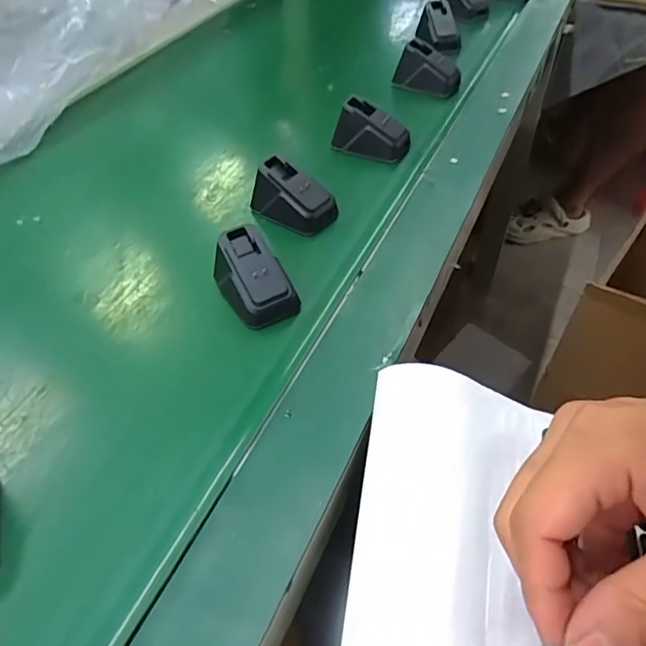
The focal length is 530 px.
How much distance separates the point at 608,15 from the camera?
0.79m

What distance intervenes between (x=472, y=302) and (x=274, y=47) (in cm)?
71.0

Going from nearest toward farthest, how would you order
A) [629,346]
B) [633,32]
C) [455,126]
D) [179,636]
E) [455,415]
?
1. [179,636]
2. [455,415]
3. [455,126]
4. [629,346]
5. [633,32]

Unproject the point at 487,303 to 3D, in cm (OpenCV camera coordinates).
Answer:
(39.8, -4.7, 129.0)

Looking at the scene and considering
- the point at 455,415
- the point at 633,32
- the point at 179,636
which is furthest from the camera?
the point at 633,32

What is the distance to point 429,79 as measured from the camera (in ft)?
1.86

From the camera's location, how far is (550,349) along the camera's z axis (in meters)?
1.23

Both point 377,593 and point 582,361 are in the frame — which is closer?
point 377,593

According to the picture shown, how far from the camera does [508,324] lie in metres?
1.27

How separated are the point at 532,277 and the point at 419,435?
4.104 ft

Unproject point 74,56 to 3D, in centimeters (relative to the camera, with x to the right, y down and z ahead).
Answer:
(-27.3, -29.2, 58.5)

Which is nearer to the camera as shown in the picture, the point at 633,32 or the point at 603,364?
the point at 603,364

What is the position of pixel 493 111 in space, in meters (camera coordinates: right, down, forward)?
(0.175, -0.217, 0.546)

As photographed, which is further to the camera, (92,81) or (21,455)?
(92,81)

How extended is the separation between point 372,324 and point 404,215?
11.6cm

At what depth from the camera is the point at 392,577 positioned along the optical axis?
0.24 m

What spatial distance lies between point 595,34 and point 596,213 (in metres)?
0.77

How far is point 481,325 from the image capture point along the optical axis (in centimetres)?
125.0

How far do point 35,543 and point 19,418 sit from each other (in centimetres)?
7.6

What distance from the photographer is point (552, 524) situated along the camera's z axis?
0.18 m

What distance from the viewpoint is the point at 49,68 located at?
1.886 ft

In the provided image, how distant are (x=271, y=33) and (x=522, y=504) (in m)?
1.06

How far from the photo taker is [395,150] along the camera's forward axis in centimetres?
48.5
